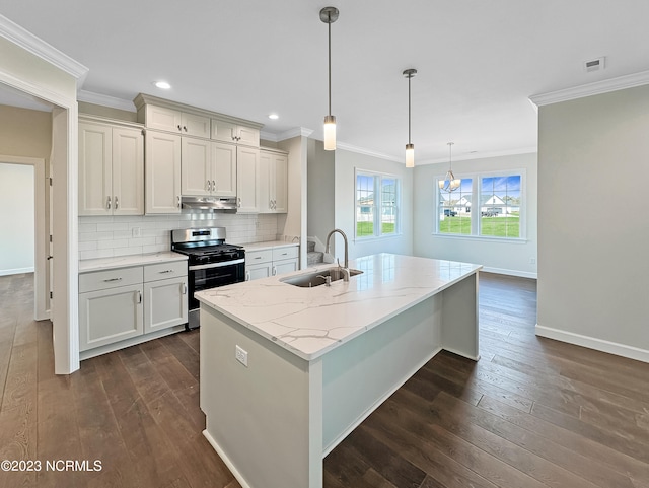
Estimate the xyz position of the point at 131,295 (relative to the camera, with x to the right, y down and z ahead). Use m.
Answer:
(-1.96, 0.53, 3.07)

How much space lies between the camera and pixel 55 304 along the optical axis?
2670 mm

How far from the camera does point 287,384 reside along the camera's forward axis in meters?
1.29

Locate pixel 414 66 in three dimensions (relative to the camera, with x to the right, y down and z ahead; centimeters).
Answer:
(78, -154, 262)

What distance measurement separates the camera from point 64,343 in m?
2.64

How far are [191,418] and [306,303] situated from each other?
124 centimetres

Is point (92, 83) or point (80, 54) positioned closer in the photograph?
point (80, 54)

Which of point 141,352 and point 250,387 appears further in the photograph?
point 141,352

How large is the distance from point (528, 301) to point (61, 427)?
18.1 ft

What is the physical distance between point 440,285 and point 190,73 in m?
2.82

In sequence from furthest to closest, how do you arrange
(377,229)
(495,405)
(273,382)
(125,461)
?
(377,229)
(495,405)
(125,461)
(273,382)

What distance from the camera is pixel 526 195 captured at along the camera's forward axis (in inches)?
242

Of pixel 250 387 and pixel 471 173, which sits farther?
pixel 471 173

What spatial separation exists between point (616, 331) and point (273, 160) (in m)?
4.55

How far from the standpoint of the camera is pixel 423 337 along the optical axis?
9.21ft

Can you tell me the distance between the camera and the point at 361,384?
2.06 m

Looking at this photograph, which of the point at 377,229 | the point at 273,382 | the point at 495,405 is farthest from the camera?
the point at 377,229

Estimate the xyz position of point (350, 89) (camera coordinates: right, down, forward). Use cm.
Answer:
(27, -159, 312)

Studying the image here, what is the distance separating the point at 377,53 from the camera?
2.41m

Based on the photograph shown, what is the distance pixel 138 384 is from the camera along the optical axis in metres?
2.49

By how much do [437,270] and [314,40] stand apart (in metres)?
2.05

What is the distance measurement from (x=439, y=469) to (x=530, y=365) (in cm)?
168

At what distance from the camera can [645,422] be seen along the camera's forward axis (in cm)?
202
